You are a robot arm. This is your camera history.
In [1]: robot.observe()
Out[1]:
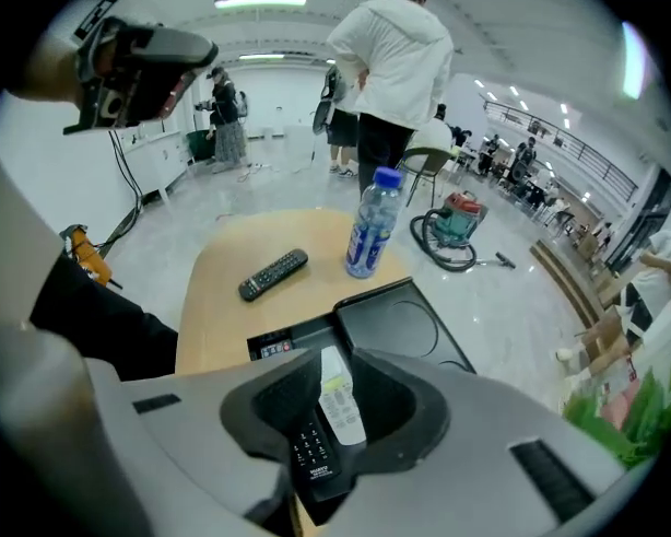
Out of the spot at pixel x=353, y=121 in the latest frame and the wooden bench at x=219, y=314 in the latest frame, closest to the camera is the wooden bench at x=219, y=314 in the latest frame.
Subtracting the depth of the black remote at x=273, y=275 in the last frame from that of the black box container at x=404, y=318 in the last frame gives -92 millimetres.
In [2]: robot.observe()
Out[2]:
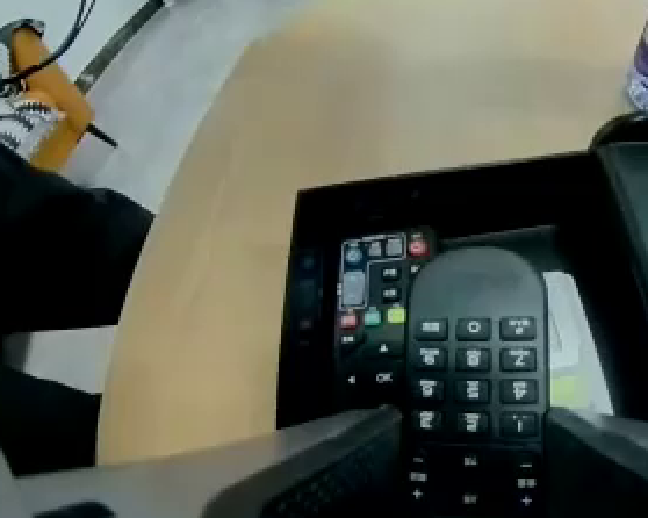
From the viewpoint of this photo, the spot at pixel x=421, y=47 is 264 millimetres away.
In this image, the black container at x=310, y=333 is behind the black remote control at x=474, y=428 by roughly 48 millimetres.
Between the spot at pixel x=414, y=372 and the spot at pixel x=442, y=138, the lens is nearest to the spot at pixel x=414, y=372.
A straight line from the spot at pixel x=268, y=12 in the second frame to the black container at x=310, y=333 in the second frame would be 1729 millimetres long.
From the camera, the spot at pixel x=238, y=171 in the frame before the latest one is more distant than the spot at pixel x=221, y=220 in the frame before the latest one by 833 millimetres.
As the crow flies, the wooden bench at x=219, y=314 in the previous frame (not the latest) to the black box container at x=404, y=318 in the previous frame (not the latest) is 311 millimetres.
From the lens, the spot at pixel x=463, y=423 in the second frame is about 94 millimetres away.
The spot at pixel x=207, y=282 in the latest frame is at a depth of 224 millimetres.
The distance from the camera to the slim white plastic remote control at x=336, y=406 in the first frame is 185 millimetres.
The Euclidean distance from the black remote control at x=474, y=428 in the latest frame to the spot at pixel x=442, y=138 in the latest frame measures 178 millimetres.
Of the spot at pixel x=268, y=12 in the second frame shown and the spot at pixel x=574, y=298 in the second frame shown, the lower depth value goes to the spot at pixel x=574, y=298 in the second frame shown.
